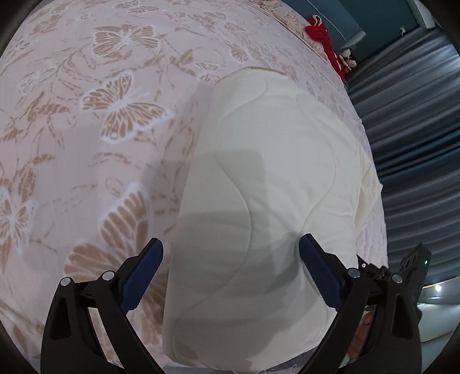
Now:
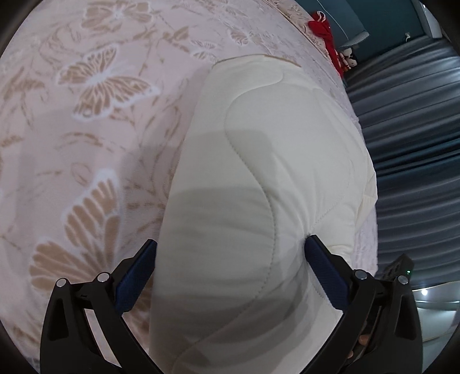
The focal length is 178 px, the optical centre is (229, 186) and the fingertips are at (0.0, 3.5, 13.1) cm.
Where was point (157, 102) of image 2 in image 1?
[173, 125]
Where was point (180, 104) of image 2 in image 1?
[193, 125]
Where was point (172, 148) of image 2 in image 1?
[189, 164]
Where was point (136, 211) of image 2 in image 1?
[162, 216]
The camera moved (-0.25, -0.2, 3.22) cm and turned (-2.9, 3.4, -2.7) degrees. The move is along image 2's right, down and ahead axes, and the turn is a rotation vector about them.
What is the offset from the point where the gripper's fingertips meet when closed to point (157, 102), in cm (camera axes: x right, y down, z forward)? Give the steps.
Same point in image 1: (173, 125)
Lens distortion: too large to triangulate
Estimated depth ≈ 14.5 cm
Right of the camera ≈ -6.8 cm
Down from the camera ≈ -8.0 cm
From the fingertips = (right, down, depth) - fingertips = (-6.8, -8.0, 14.5) - (0.0, 3.5, 13.1) = (-6.8, -11.5, 1.4) cm
Would closing now pinch that exact spot? no
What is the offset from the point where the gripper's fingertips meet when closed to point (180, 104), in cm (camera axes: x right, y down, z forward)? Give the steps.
Same point in image 1: (193, 125)
Lens distortion: too large to triangulate
Estimated depth ≈ 15.9 cm
Right of the camera ≈ -4.9 cm
Down from the camera ≈ -8.2 cm
From the fingertips = (right, down, depth) - fingertips = (-4.9, -8.2, 15.9) - (0.0, 3.5, 13.1) = (-4.9, -11.7, 2.8) cm
Would closing now pinch that exact spot? no
